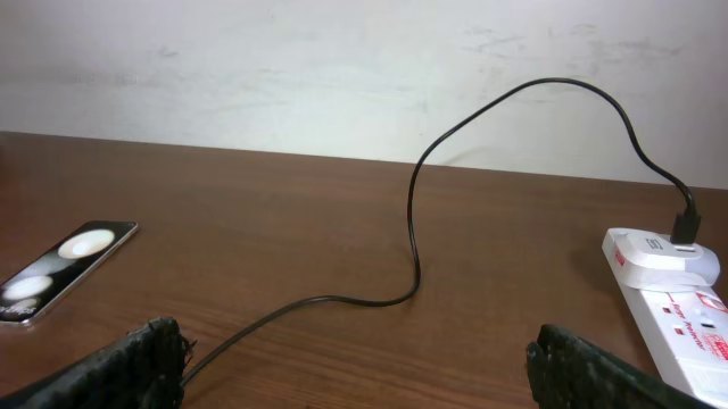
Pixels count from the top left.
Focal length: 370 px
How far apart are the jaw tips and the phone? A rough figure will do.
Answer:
Approx. 422 mm.
